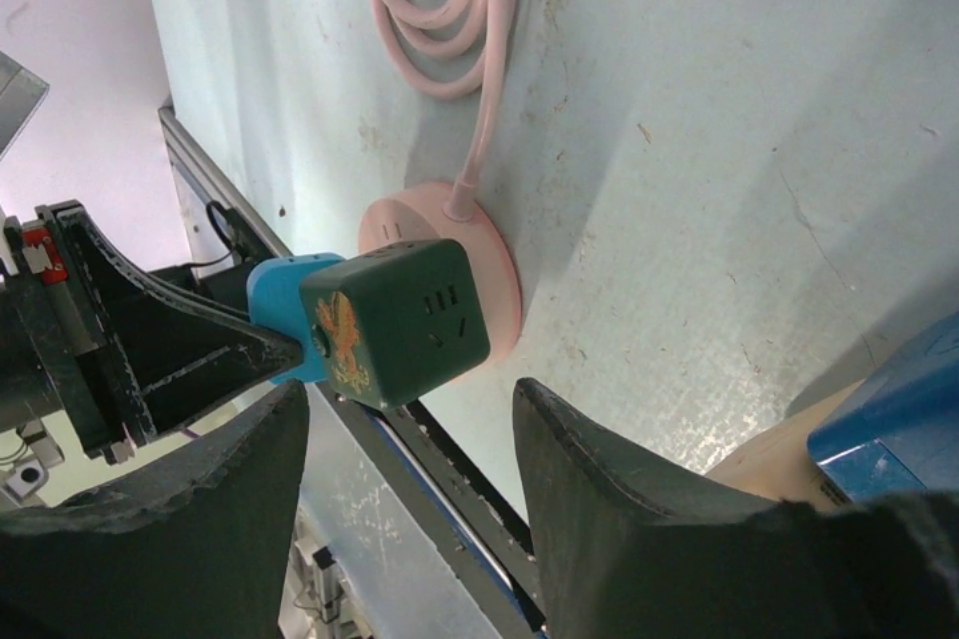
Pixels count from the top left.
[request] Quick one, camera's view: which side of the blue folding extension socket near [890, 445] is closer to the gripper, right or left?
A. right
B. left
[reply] B.
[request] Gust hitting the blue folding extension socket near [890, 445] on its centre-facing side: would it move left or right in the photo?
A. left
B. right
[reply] B.
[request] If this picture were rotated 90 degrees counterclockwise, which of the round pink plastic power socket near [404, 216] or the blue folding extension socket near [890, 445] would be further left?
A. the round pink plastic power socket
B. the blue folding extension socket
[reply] A.
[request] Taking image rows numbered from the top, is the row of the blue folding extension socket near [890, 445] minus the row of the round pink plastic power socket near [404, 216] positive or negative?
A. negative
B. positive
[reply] B.
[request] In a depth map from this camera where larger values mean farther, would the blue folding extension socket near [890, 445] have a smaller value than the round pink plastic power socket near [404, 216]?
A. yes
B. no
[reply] A.
